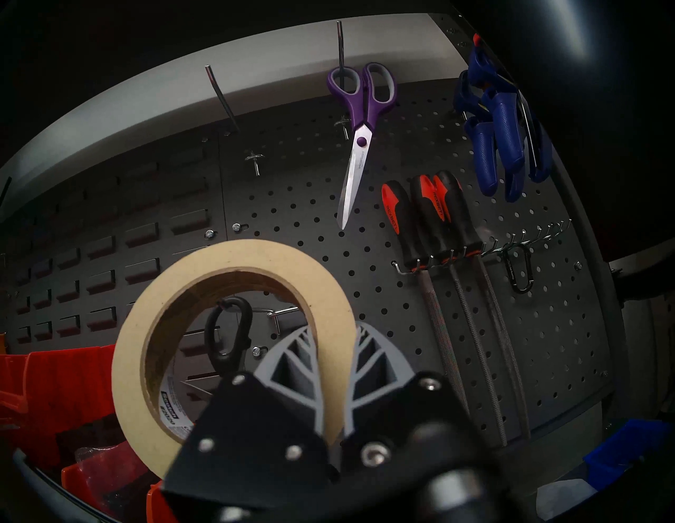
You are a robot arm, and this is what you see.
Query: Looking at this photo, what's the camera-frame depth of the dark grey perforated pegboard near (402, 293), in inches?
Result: 11.4 inches
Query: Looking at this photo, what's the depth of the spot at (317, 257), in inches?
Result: 11.9 inches
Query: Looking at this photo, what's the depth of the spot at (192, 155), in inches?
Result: 13.6 inches
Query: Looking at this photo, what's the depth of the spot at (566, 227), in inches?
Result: 11.8 inches
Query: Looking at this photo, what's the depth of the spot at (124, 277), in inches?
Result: 11.9 inches
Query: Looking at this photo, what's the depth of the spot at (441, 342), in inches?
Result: 10.1 inches
